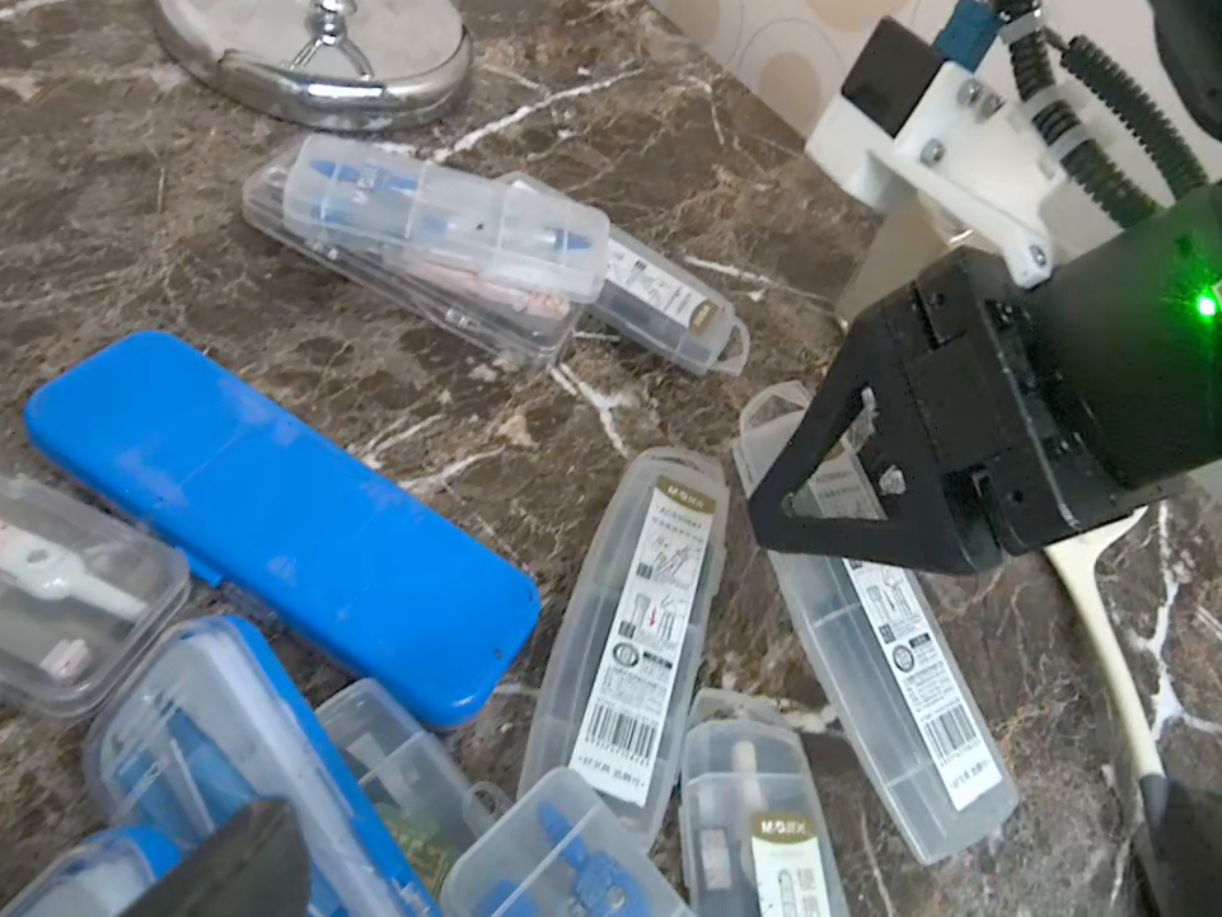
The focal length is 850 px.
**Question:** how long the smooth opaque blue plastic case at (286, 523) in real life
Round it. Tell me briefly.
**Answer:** I'd say 16 cm.

